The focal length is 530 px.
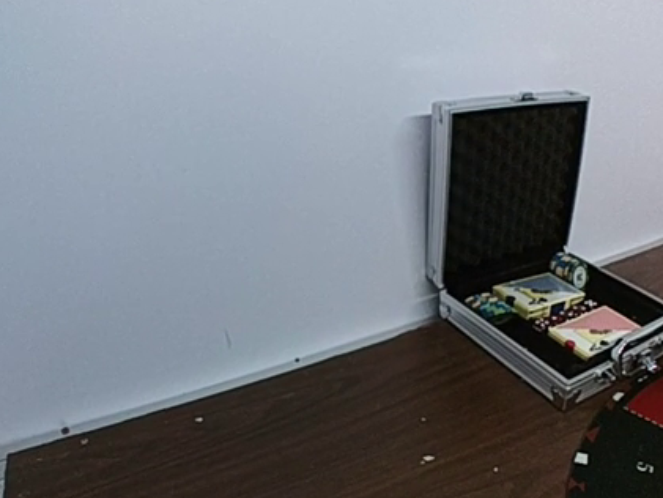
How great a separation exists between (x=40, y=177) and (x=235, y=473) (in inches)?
11.86

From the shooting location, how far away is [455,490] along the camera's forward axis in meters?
0.360

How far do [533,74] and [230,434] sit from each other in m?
0.512

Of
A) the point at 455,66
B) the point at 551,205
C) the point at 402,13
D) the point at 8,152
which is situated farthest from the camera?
the point at 551,205

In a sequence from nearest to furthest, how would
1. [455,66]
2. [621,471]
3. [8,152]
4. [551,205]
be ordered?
1. [621,471]
2. [8,152]
3. [455,66]
4. [551,205]

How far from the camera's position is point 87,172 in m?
0.429

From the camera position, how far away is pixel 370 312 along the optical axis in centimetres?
59.1

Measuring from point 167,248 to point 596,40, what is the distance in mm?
577

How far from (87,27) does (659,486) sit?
587 mm

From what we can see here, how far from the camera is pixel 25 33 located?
37.0 centimetres

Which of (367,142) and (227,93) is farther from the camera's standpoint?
(367,142)

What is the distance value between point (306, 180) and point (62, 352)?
292 millimetres

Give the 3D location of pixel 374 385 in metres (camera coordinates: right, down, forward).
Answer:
(0.040, 0.129, 0.491)

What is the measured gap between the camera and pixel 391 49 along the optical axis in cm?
50.2

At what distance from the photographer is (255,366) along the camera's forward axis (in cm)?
55.4

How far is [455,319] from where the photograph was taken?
0.565m

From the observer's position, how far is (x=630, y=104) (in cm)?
65.8

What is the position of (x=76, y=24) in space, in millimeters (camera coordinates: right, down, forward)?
(-213, -191, 386)

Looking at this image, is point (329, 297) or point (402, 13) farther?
point (329, 297)

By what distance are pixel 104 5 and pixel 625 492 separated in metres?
0.568

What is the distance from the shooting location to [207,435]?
444 mm

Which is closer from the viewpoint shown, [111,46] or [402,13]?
[111,46]

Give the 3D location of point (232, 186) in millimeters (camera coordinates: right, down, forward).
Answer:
(-92, -58, 486)
